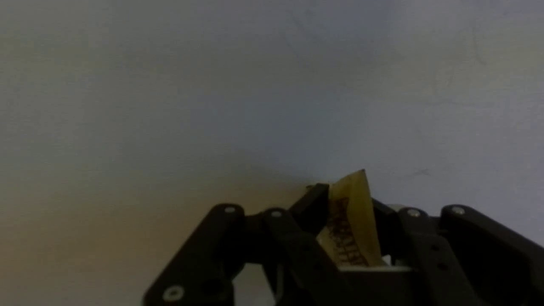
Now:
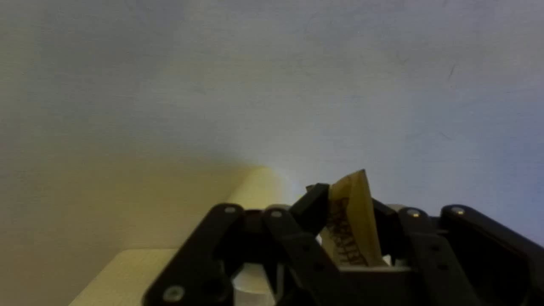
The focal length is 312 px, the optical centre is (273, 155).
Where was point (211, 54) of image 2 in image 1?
[443, 112]
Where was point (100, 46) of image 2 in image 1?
[231, 140]
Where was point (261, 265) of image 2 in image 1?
on the gripper
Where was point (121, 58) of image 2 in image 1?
[273, 153]
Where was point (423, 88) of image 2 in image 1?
out of view
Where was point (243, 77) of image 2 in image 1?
[503, 142]
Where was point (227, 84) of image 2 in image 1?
[472, 160]
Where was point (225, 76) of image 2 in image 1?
[468, 147]
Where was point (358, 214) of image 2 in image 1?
on the gripper
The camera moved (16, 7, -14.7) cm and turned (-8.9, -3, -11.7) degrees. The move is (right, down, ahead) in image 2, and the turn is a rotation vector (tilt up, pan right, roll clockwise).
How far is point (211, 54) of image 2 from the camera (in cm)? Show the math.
In image 1: (443, 112)
Lens distortion: small
With the camera's turn undone = (443, 112) rotated by (8.9, 3, 11.7) degrees = (480, 99)
Shift in x = 480 - 211 = 269 px
Pixels from centre = 480 - 273 = 207 px
Depth = (focal length × move right - pixels from centre × move ahead) / shift = (312 × 16 - 207 × (-14.7)) / 269 = (4992 - (-3042.9)) / 269 = 8034.9 / 269 = 29.9 cm
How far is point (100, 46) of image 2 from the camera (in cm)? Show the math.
In image 1: (231, 140)
Lens distortion: small
With the camera's turn undone = (231, 140) rotated by (8.9, 3, 11.7) degrees = (256, 84)
Shift in x = 256 - 100 = 156 px
Pixels from centre = 256 - 273 = -17 px
Depth = (focal length × move right - pixels from centre × move ahead) / shift = (312 × 16 - (-17) × (-14.7)) / 156 = (4992 - 249.9) / 156 = 4742.1 / 156 = 30.4 cm
